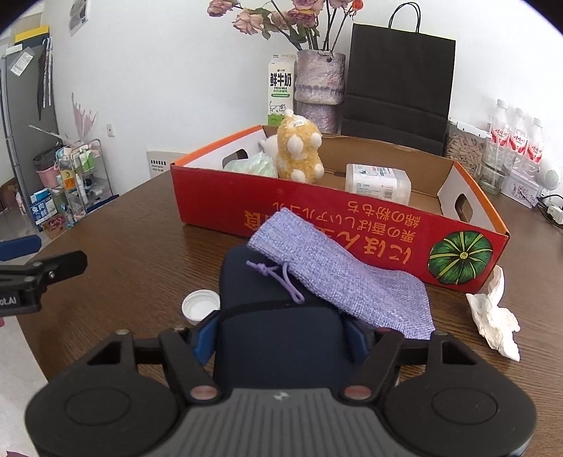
Q1. Which one is more in the foreground, the surface at <378, 106> or the crumpled tissue at pixel <494, 316>? Reply in plain English.
A1. Of the surface at <378, 106> and the crumpled tissue at pixel <494, 316>, the shallower in depth is the crumpled tissue at pixel <494, 316>.

Q2. Can you tell how far the white cap at pixel <200, 307> is from the camera? Reply in plain English.
A2. The white cap at pixel <200, 307> appears at a camera distance of 18.5 centimetres.

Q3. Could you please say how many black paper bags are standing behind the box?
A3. There is one black paper bag.

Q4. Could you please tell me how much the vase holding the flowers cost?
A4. Sorry, the photo can't show that.

Q5. Is it the purple cloth bag at pixel <337, 278> or the box wall at pixel <352, 225> that's farther from the camera? Reply in plain English.
A5. Between the purple cloth bag at pixel <337, 278> and the box wall at pixel <352, 225>, the object deeper in the scene is the box wall.

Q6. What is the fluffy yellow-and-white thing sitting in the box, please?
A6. A plush toy.

Q7. nearer the camera? the dark pouch at pixel <277, 327> or the surface at <327, 270>
Reply in plain English.
A7. Depth-wise, of the dark pouch at pixel <277, 327> and the surface at <327, 270>, the nearer is the dark pouch at pixel <277, 327>.

